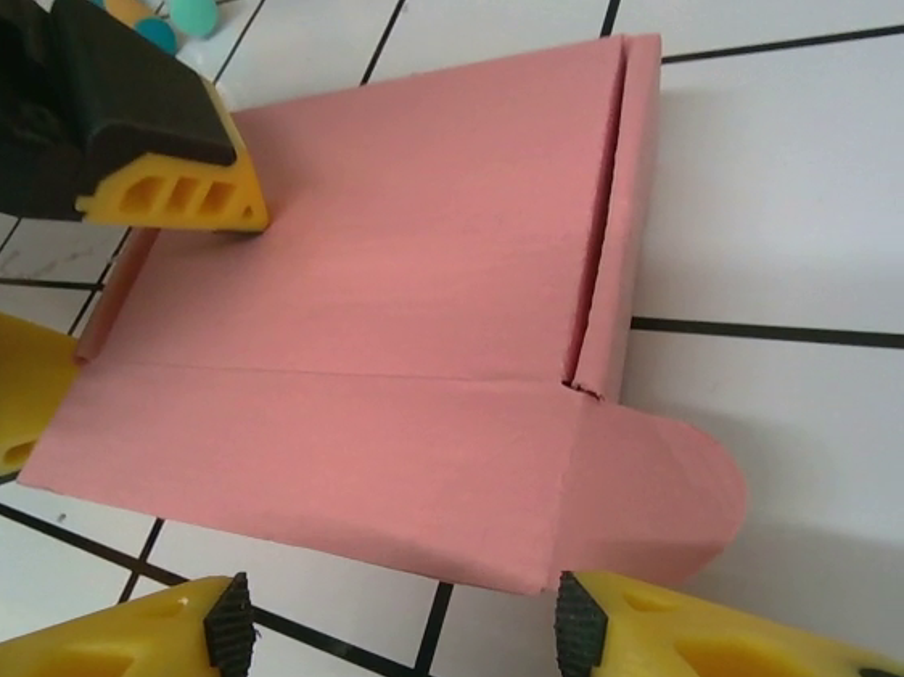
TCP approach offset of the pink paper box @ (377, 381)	2.2 in
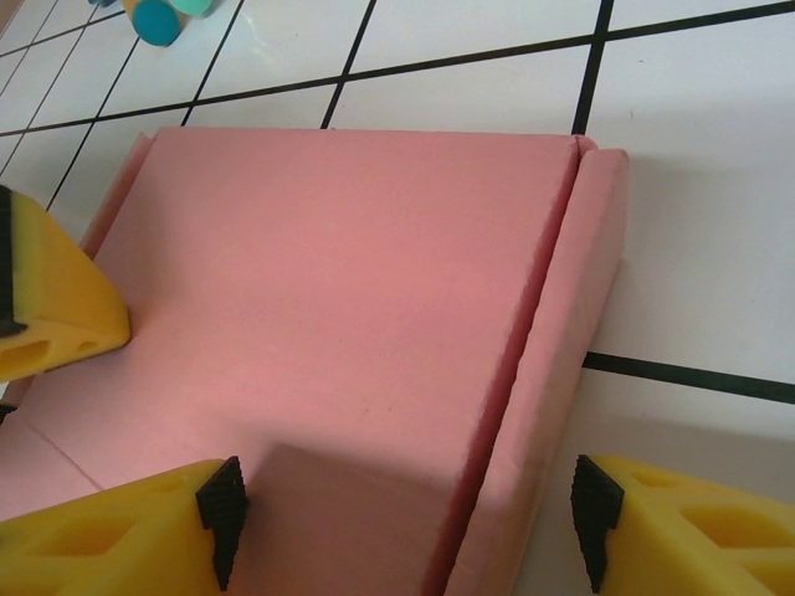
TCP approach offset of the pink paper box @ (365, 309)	0.7 in
